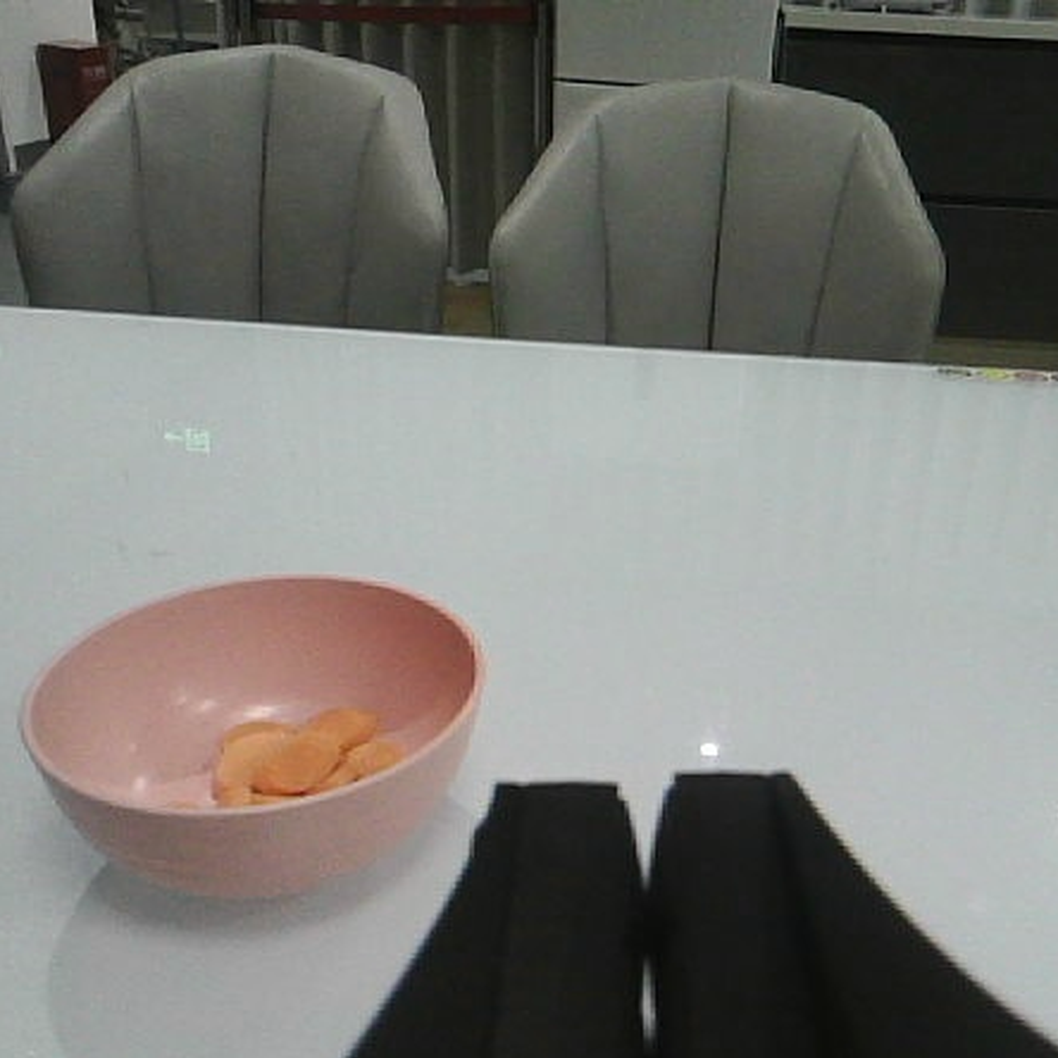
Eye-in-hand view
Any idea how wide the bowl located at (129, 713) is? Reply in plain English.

The width of the bowl located at (129, 713) is 4.7 inches.

